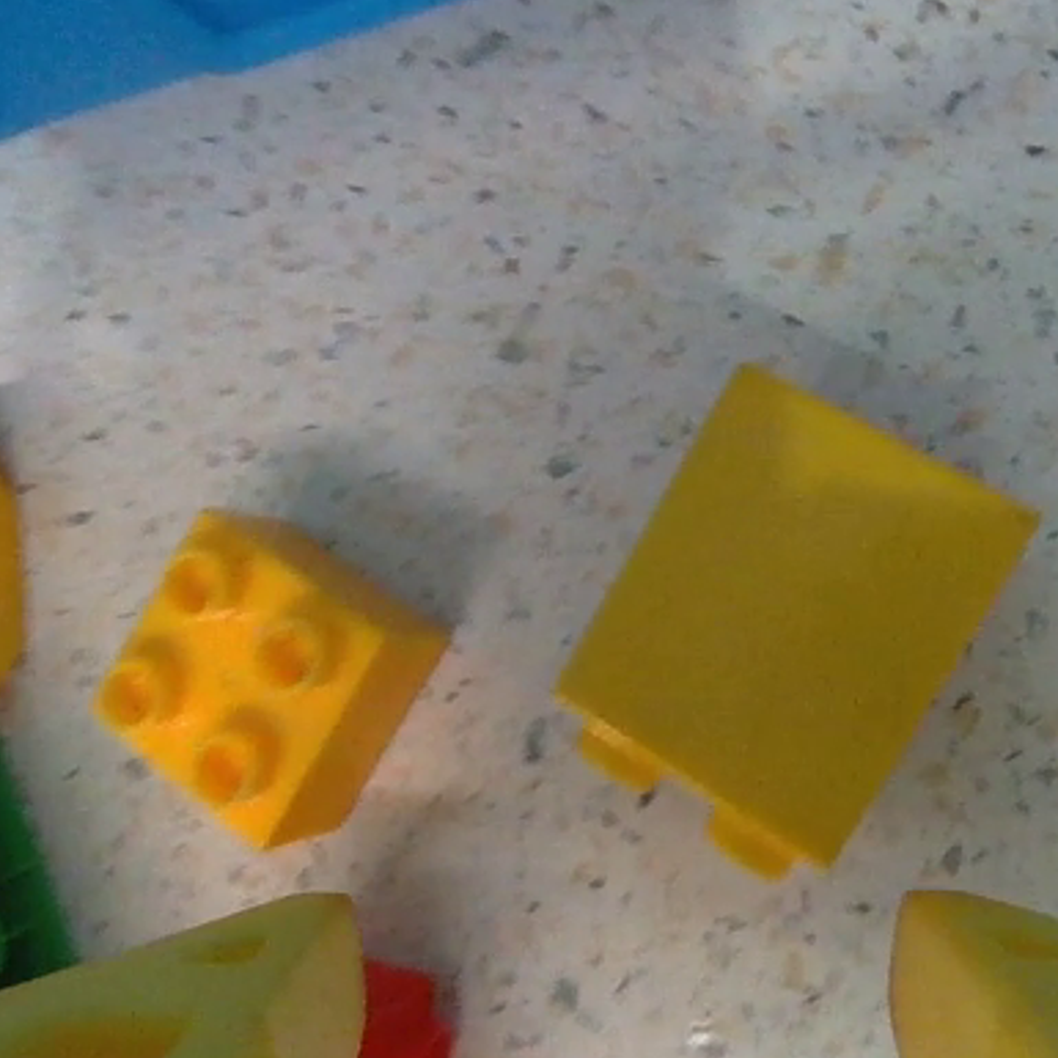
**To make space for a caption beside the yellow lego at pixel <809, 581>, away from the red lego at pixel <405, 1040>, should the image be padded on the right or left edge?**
right

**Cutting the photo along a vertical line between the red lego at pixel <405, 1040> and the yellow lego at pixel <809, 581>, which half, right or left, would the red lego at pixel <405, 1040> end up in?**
left

